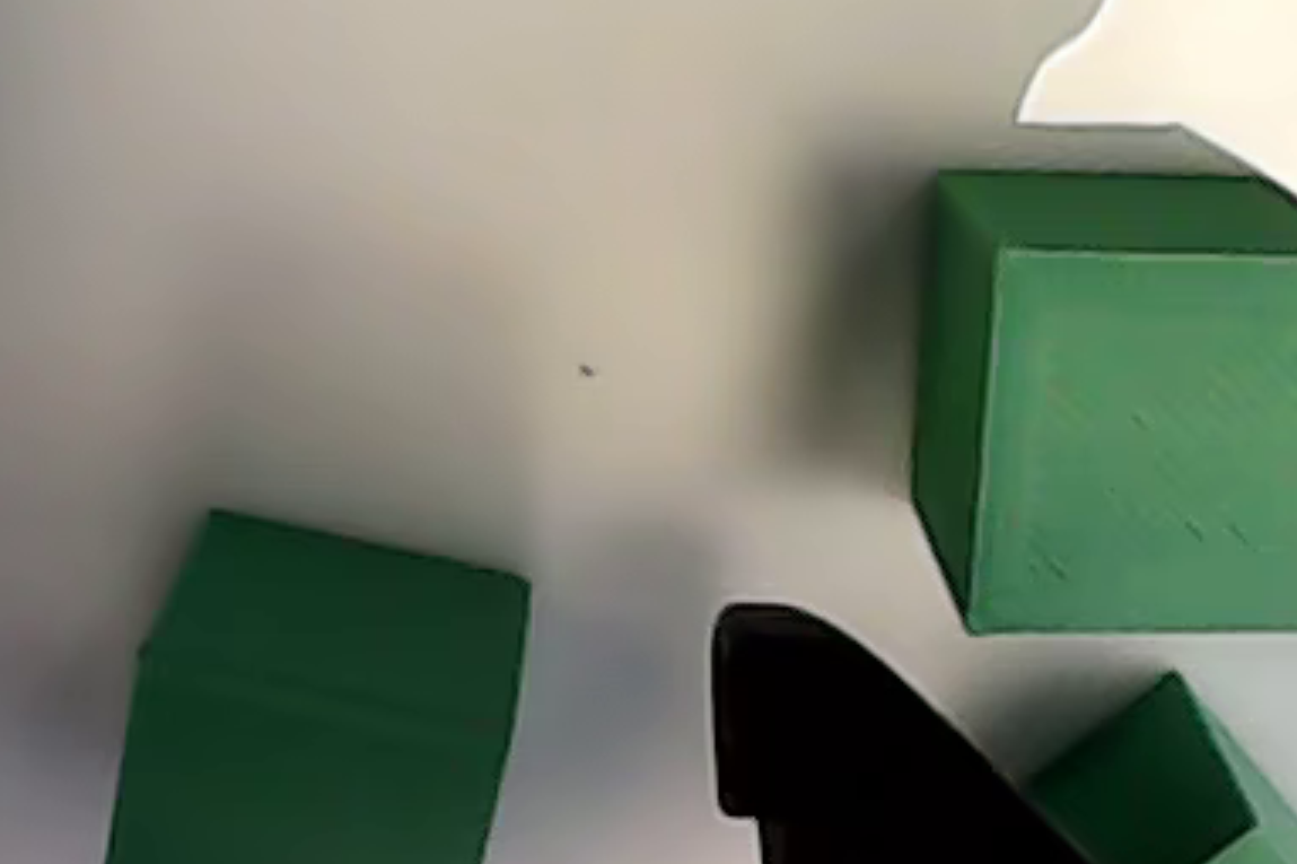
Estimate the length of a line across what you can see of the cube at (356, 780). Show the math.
Real size ≈ 2.0 cm
Endpoints: (131, 731), (492, 810)
Apparent size = sqrt((492 - 131)^2 + (810 - 731)^2) = 370 px
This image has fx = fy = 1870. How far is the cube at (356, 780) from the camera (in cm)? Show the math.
Distance from the camera = focal length * real size / apparent size = 1870 * 2.0 / 370 = 10.1 cm
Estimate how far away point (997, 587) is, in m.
0.09
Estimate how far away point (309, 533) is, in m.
0.11
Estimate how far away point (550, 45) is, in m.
0.11
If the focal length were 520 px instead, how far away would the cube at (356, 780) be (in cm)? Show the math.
Distance from the camera = focal length * real size / apparent size = 520 * 2.0 / 370 = 2.8 cm
